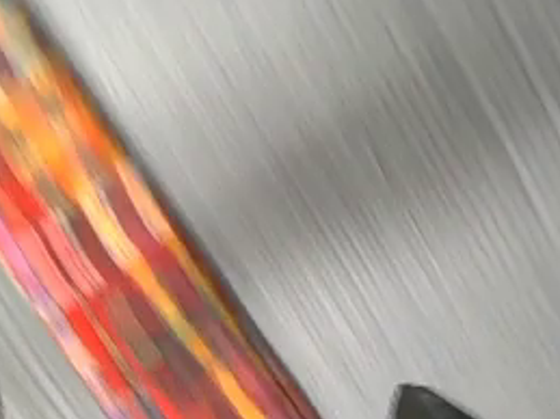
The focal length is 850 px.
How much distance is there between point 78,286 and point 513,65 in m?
0.137

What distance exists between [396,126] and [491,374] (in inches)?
3.07

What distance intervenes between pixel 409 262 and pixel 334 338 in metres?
0.031

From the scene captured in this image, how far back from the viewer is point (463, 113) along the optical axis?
23.3cm

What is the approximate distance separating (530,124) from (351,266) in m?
0.061

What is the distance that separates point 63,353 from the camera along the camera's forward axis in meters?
0.257

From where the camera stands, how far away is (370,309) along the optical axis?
24.8 cm

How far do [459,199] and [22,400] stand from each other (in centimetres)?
14.8

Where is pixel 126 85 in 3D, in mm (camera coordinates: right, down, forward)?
(-43, -34, 237)

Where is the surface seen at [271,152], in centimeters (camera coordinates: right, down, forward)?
(-0.3, -1.6, 23.9)

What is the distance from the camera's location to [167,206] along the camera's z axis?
245 millimetres

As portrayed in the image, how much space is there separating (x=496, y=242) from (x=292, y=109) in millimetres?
67

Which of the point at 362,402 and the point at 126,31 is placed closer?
the point at 126,31

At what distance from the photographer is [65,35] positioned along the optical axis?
235 mm

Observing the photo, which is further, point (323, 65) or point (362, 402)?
point (362, 402)

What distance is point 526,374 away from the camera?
9.80 inches

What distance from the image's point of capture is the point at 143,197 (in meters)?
0.244

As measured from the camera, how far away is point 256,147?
0.784 ft

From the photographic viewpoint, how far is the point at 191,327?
0.828 ft

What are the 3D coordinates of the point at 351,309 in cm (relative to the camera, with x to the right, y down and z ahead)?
(2.0, 3.0, 24.8)
